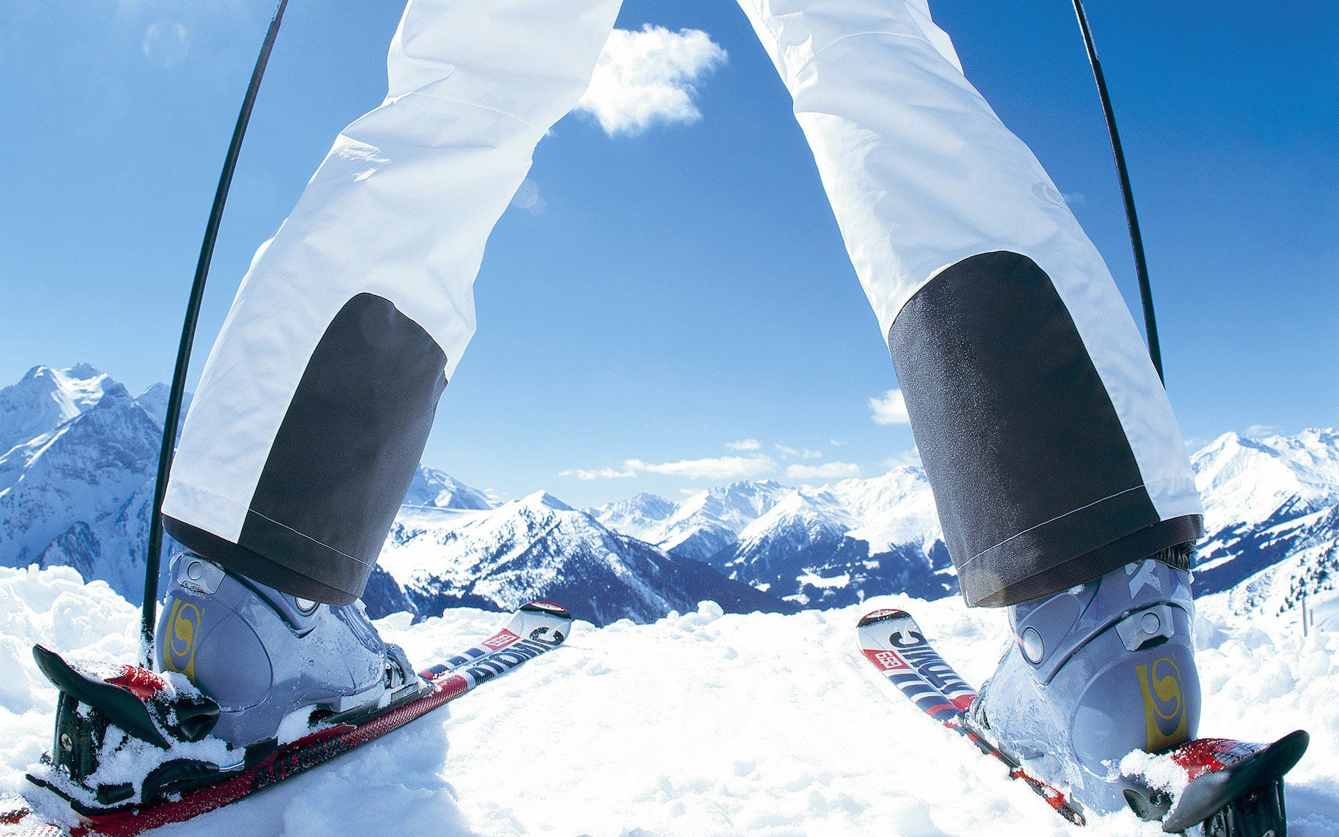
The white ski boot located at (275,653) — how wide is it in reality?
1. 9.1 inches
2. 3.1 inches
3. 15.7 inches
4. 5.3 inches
4
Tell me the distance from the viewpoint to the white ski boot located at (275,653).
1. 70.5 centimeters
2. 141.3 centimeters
1
